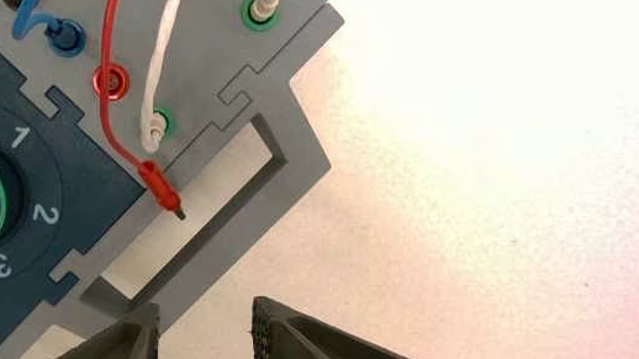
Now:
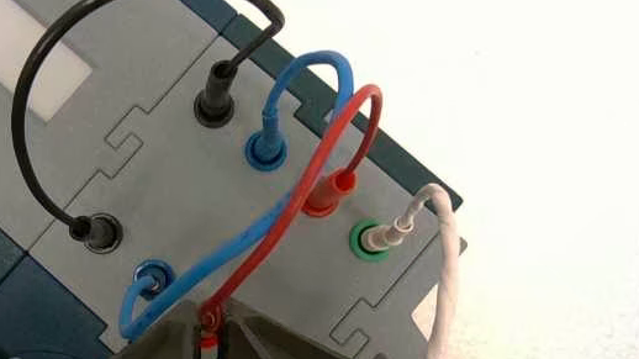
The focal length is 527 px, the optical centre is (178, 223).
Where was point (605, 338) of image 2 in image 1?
[476, 141]
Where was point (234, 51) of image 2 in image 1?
out of view
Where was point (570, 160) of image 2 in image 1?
out of view
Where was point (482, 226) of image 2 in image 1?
[389, 33]
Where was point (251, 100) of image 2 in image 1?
out of view
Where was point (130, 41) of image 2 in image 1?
out of view
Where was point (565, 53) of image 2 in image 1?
out of view
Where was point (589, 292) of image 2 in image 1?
[471, 100]
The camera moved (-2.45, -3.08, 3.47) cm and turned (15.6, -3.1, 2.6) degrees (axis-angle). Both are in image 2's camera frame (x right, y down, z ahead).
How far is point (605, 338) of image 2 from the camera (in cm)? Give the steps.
Match in image 1: (476, 141)
Lens distortion: small
Without the rotation = (476, 141) rotated by (-15.6, 3.1, -2.6) degrees = (511, 271)
Parallax in x = 511 - 605 = -94 px
Pixels from centre = 511 - 178 = 333 px
Depth = (focal length * move right - pixels from centre * move ahead) / parallax = (527 * (-2.45) - 333 * 3.47) / (-94) = (-1291.15 - 1155.51) / (-94) = -2446.66 / (-94) = 26.0 cm
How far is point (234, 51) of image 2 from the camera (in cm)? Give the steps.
Match in image 1: out of view, so can't triangulate
Depth by eye ~ 17.9 cm
